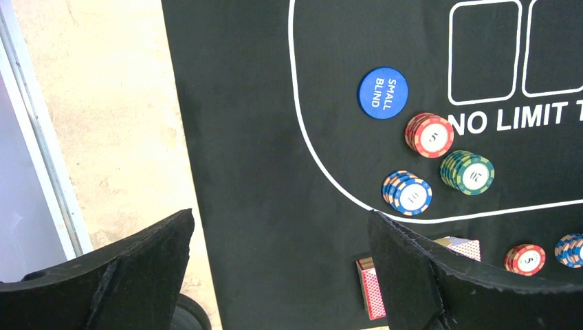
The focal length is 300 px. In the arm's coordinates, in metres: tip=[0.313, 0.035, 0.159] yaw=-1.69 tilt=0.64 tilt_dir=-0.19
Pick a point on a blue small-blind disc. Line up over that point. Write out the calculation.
Blue small-blind disc: at (383, 89)
Spot straight below the gripper: (277, 161)
Error right in the picture: about 0.100 m
Error up in the picture: about 0.071 m
Picture right, in the arm's axes = (cos(yaw), sin(yaw)) = (cos(-1.69), sin(-1.69)) = (-0.119, -0.993)
Picture up, in the arm's axes = (-sin(yaw), cos(yaw)) = (0.993, -0.119)
Move = error right * picture right + error up * picture up = 0.100 * (-0.119, -0.993) + 0.071 * (0.993, -0.119) = (0.059, -0.108) m
Target = tip + move = (0.313, 0.035) + (0.059, -0.108) = (0.372, -0.073) m
Length of the move = sqrt(0.059^2 + (-0.108)^2) = 0.123 m
Already lined up (within 0.02 m)? 0.123 >= 0.02, so no
